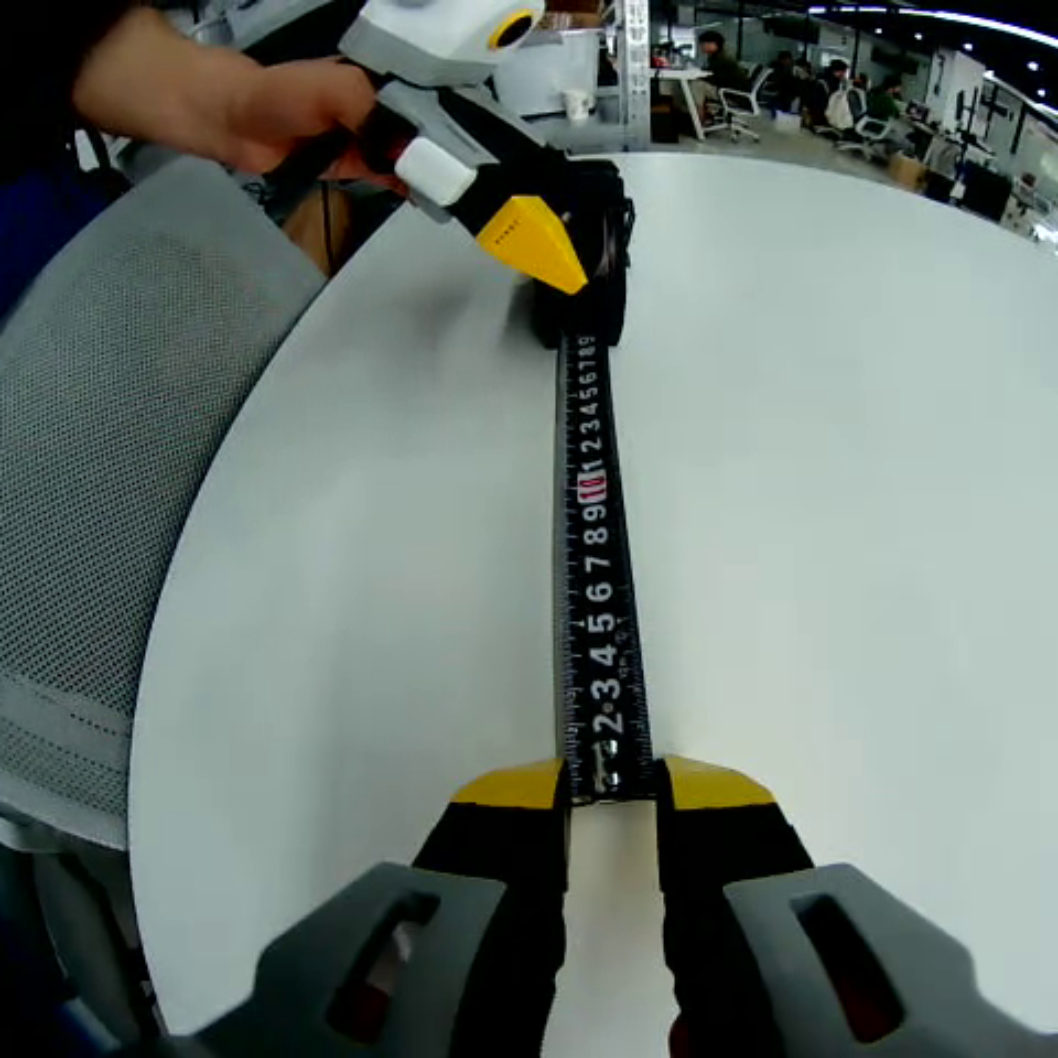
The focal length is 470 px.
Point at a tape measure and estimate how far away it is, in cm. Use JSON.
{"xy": [609, 754], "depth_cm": 11.5}
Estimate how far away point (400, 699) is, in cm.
14.1
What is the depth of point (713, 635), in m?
0.15
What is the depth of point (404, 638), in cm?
15.1
